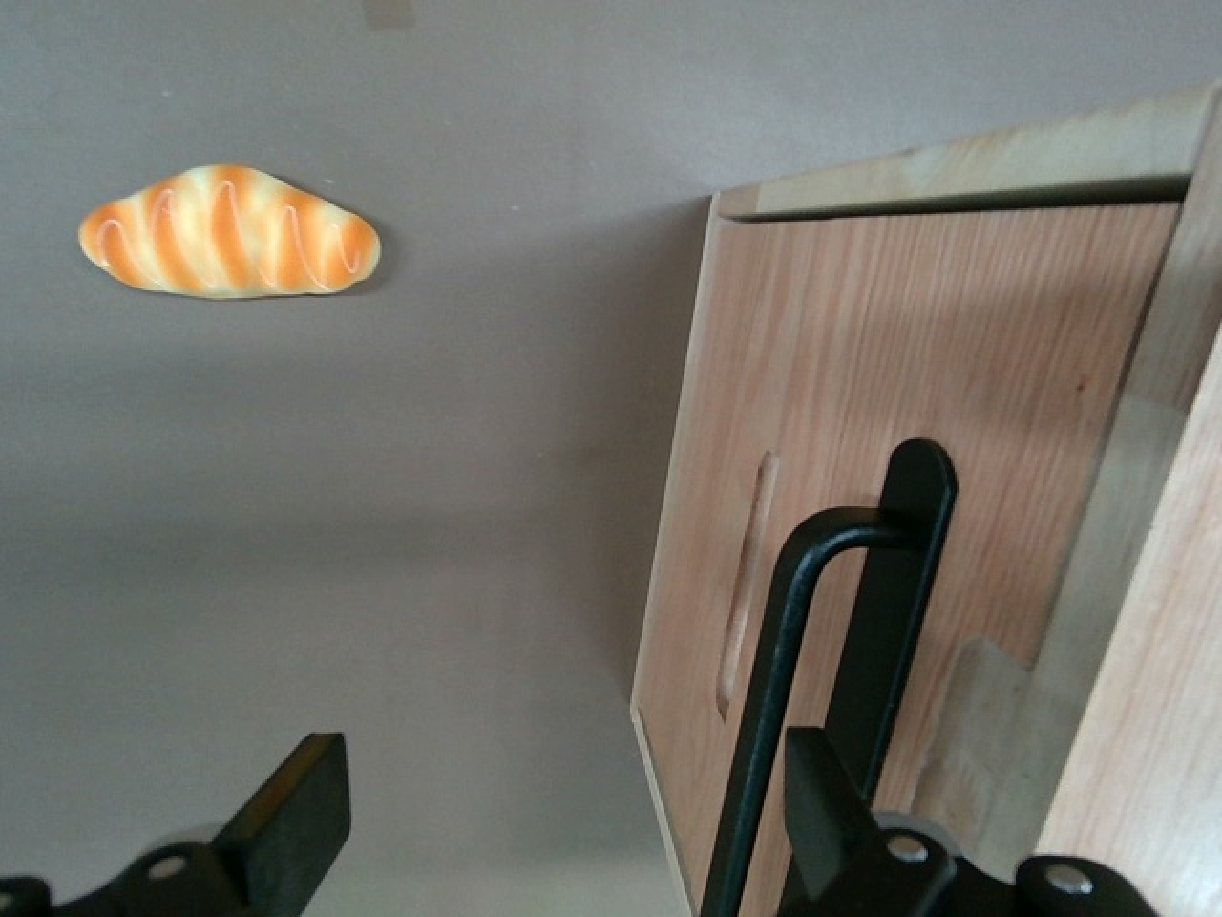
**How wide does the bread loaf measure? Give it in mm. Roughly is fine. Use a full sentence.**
From the image, the width of the bread loaf is estimated at 62 mm.

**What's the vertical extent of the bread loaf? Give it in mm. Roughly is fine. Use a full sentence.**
In this pose, the height of the bread loaf is 38 mm.

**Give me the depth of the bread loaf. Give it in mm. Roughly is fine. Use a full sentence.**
Seen from the camera, the bread loaf lies at a depth of 350 mm.

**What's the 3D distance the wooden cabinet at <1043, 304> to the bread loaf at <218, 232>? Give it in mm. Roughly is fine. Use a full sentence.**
The distance of the wooden cabinet at <1043, 304> from the bread loaf at <218, 232> is about 350 mm.

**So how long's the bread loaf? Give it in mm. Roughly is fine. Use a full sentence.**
The object referred to as the bread loaf is roughly 134 mm long.

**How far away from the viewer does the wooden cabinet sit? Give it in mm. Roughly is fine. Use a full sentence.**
The range from the camera to the wooden cabinet is 155 mm.

